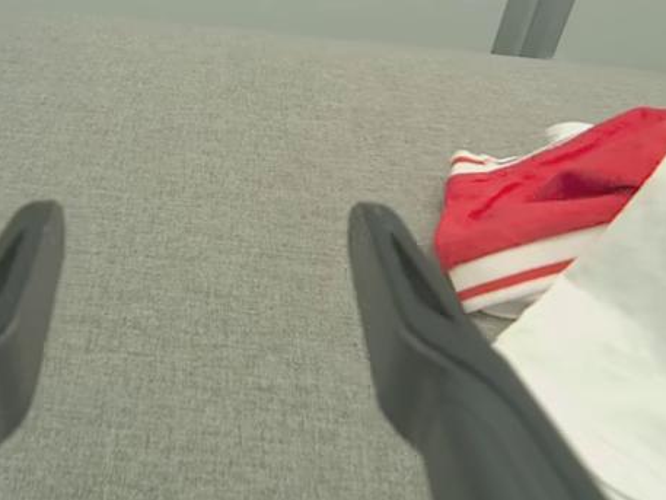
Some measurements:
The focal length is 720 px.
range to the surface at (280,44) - 401mm
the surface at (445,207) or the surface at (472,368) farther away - the surface at (445,207)
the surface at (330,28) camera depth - 715mm
